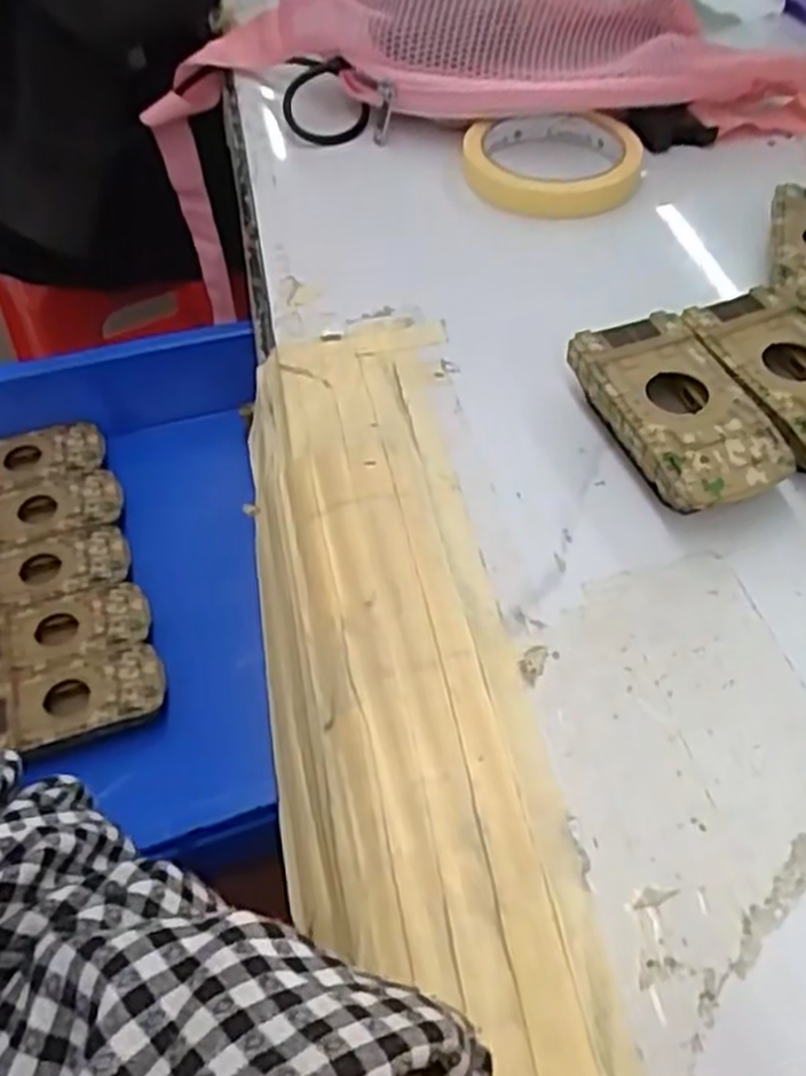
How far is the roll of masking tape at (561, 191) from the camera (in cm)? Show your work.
Opposite edges: (463, 173), (643, 159)
Physical span ≈ 10.1 cm
Span in the image = √((643 - 463)² + (173 - 159)²) = 181 px
Focal length ≈ 880 px
Distance = focal length · physical span / span in the image = 880 · 10.1 / 181 = 49.1 cm
